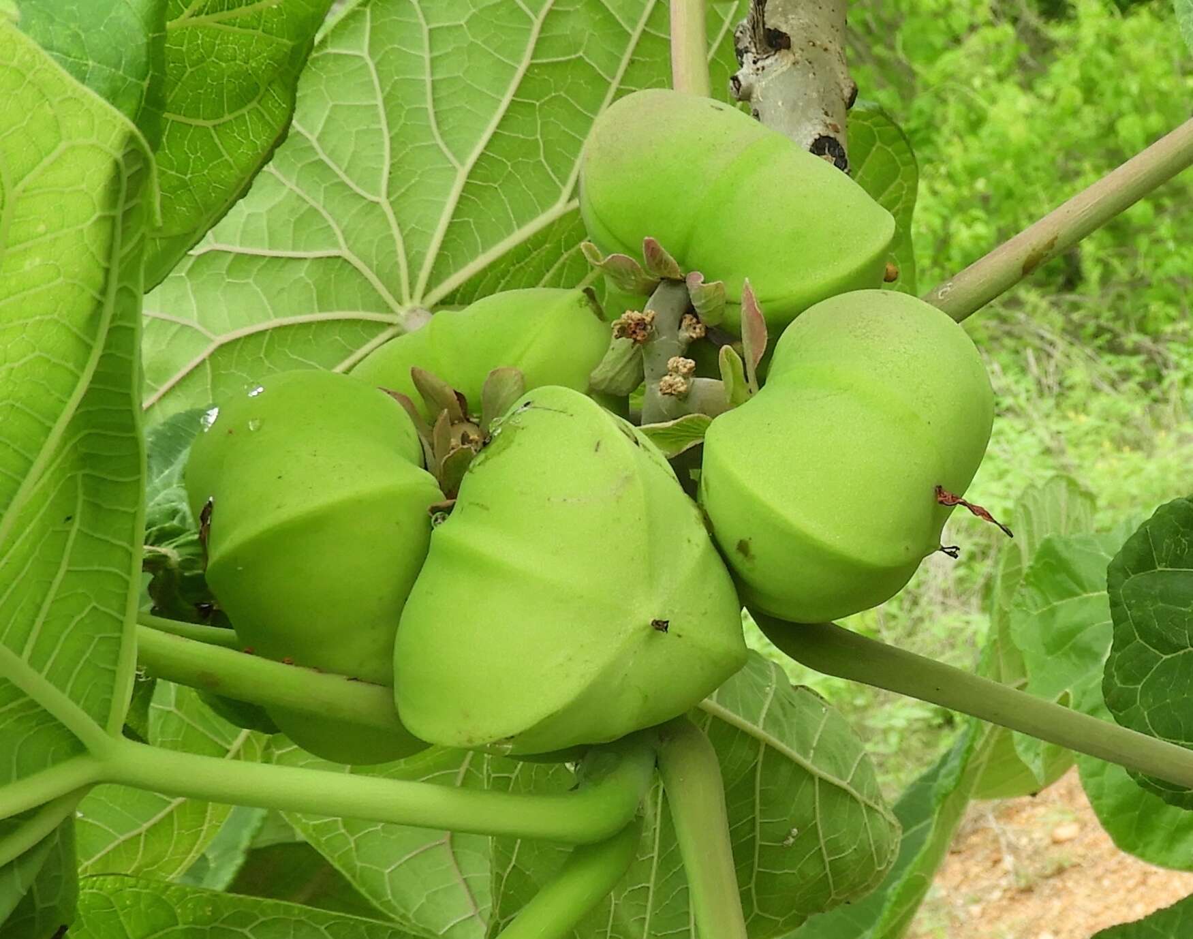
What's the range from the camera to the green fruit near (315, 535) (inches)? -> Looks like 8.7 in.
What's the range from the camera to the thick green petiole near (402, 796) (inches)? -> Looks like 8.3 in.
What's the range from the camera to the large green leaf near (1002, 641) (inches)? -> Looks like 15.1 in.
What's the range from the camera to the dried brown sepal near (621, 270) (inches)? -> Looks like 9.6 in.
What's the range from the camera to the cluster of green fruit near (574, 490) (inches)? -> Looks like 8.3 in.
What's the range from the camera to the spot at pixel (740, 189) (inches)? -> Looks like 9.3 in.
